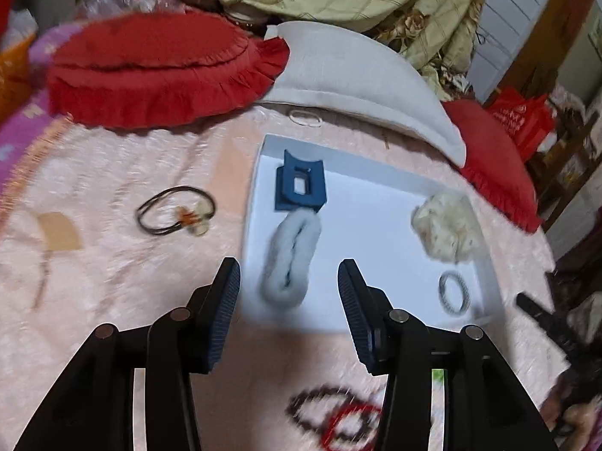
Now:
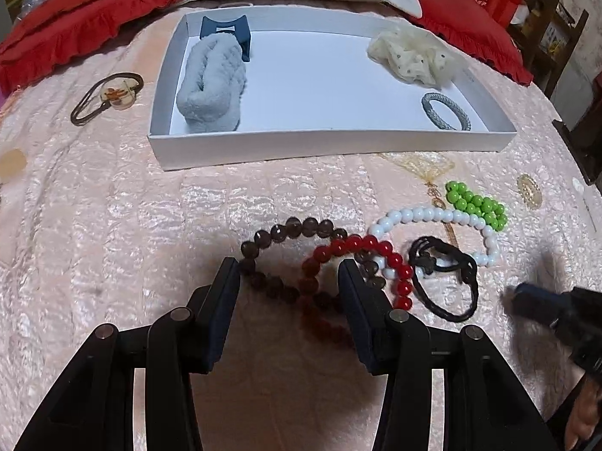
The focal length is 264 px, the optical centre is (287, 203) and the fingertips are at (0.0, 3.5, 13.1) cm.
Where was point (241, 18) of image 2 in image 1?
[318, 162]
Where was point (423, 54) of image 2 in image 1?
[456, 235]
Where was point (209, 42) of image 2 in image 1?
[299, 221]
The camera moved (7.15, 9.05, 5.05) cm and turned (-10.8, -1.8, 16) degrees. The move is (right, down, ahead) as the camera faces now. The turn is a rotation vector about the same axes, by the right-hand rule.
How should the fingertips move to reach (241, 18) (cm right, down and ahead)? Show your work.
Match in image 1: (318, 162)
Lens distortion: too large to triangulate
Estimated depth ≈ 22.8 cm
Right of the camera ≈ -4.9 cm
Down from the camera ≈ -19.8 cm
From the fingertips = (right, down, depth) − fingertips = (-4.9, -19.8, 22.8) − (0.0, 3.5, 13.1) = (-4.9, -23.3, 9.7) cm
Would closing now pinch that exact spot? no
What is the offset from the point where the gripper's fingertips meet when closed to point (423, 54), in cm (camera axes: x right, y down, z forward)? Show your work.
Match in image 1: (456, 235)
Lens distortion: too large to triangulate
Estimated depth ≈ 22.9 cm
Right of the camera ≈ 15.1 cm
Down from the camera ≈ -16.5 cm
From the fingertips = (right, down, depth) − fingertips = (15.1, -16.5, 22.9) − (0.0, 3.5, 13.1) = (15.1, -20.0, 9.8) cm
Would closing now pinch that exact spot? no
